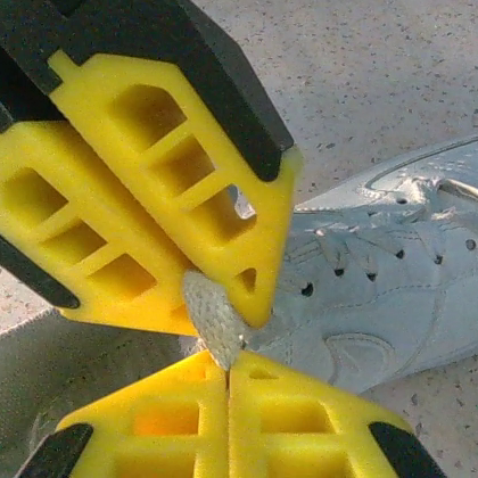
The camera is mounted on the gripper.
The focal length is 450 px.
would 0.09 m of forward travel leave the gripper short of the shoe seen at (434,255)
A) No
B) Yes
A)
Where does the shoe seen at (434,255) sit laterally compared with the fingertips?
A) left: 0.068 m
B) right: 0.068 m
B)
